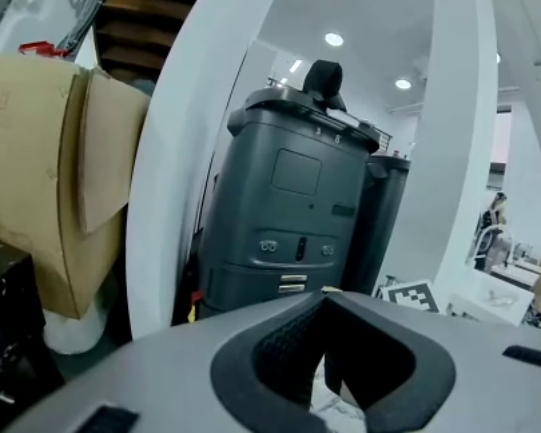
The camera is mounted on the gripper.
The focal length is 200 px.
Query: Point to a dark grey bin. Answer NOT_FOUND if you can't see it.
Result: (295,207)
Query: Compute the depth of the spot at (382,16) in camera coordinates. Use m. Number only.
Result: 2.87
